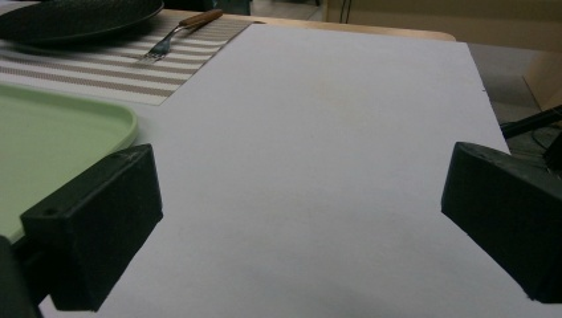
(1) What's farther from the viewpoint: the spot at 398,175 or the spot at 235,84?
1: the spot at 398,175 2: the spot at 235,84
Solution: 2
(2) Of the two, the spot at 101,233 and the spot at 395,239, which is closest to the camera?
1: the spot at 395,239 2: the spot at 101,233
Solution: 2
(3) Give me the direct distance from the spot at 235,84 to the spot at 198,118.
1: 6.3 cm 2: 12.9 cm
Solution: 1
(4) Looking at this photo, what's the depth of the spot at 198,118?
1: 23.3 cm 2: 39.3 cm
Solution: 1
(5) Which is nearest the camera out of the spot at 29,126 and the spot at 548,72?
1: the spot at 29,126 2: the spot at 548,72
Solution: 1
